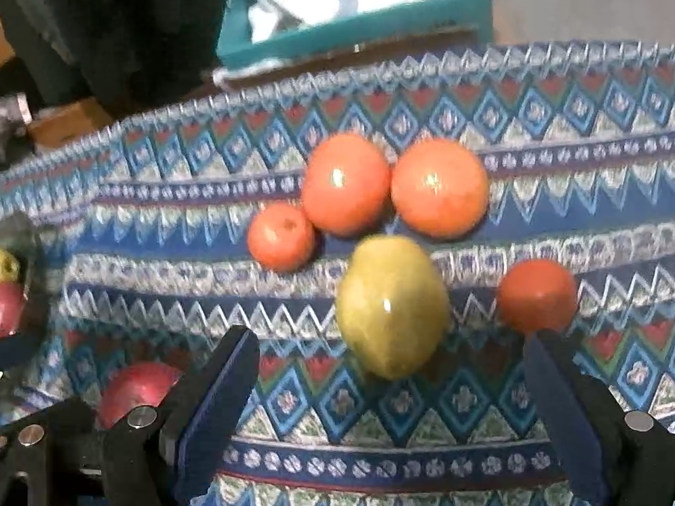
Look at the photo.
Operator: Give a pixel on a small orange fruit, and its distance along the optical axis in inches.
Robot: (536, 296), 8.4 inches
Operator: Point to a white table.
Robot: No white table in view, so I can't say.
Operator: Find the table and give the pixel.
Robot: (643, 399)
Operator: Find the teal box and give the pixel.
Robot: (354, 24)
Operator: At which pixel can you see the yellow-green mango, and how far away, in inches?
Robot: (393, 307), 8.3 inches
